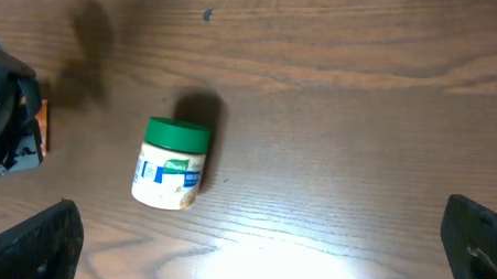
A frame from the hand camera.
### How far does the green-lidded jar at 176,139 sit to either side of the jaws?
From here, 3.1 in left.

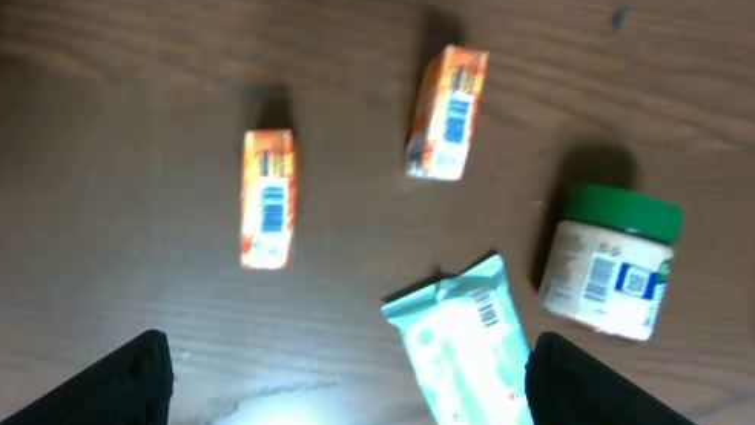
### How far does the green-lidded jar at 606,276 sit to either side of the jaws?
From here, 5.9 in right.

